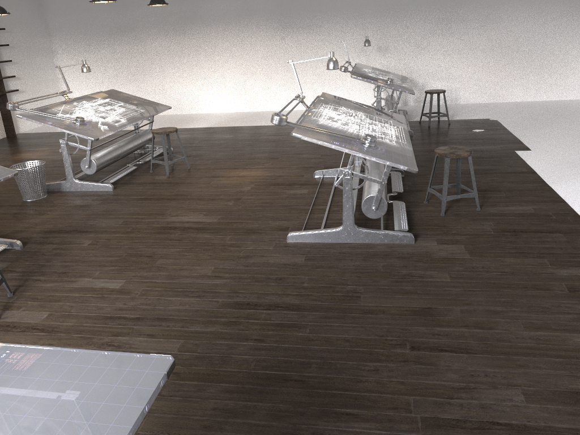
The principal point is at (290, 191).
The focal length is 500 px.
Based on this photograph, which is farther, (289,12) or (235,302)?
(289,12)

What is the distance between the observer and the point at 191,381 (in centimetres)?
246

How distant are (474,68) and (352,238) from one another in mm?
6671

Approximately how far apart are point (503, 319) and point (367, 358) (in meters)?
0.85

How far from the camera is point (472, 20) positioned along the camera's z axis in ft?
29.5

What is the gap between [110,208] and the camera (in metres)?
5.03

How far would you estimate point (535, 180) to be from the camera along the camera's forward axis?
498cm

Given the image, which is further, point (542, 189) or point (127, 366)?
point (542, 189)

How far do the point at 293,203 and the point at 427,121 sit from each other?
4144mm

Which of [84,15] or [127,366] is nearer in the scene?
[127,366]

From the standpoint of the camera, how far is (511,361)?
8.04 feet

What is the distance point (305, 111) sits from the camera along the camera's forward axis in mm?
4250

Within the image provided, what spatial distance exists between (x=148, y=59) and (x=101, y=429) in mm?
9950

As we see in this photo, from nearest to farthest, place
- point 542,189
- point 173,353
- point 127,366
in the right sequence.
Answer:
point 127,366 → point 173,353 → point 542,189

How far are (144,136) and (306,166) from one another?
2.36 m

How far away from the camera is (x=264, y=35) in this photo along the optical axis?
382 inches

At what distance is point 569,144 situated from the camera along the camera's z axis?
6.20 m

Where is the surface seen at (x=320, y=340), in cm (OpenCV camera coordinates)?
(16, 81, 271)

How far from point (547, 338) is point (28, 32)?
10.4 meters

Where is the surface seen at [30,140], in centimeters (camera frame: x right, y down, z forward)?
(-452, -88, 875)

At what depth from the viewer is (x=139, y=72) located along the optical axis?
10.4 metres

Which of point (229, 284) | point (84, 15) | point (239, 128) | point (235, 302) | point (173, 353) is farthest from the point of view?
point (84, 15)

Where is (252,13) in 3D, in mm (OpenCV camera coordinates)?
(-721, -3396, 9603)
